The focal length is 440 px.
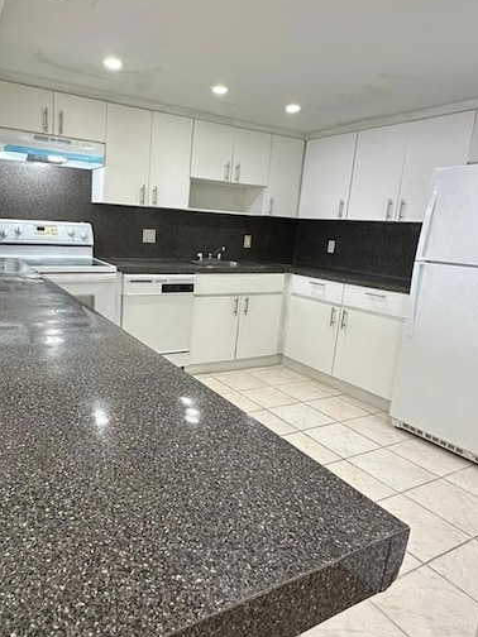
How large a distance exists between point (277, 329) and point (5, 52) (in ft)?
9.80

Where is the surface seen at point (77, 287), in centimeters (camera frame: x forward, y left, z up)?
(297, 116, 22)

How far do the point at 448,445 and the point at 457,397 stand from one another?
327mm

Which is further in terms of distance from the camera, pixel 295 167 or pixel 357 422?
pixel 295 167

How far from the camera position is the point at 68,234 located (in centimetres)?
331

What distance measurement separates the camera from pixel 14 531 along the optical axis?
1.32 ft

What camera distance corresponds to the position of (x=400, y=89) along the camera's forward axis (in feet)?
9.99

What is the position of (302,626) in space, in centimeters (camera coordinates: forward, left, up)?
(43, -6, -29)

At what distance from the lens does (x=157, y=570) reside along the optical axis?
0.39 m

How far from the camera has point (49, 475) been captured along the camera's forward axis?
0.50m

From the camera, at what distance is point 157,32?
2.19m

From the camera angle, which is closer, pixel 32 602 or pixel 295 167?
pixel 32 602

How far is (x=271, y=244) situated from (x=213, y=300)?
134cm

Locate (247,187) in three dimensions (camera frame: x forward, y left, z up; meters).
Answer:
(4.33, -0.05, 1.30)

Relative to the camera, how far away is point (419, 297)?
2.89 meters

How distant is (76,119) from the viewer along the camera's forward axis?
3.05 metres

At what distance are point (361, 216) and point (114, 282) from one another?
2.18 m

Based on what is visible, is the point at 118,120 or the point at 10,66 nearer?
the point at 10,66

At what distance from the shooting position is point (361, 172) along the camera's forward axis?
3904mm

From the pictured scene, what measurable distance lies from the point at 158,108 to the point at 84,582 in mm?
3682

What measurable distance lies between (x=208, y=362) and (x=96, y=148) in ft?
6.39

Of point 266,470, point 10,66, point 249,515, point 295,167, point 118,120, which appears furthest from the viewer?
point 295,167

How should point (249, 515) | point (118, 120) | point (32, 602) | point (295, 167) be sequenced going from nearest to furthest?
point (32, 602), point (249, 515), point (118, 120), point (295, 167)
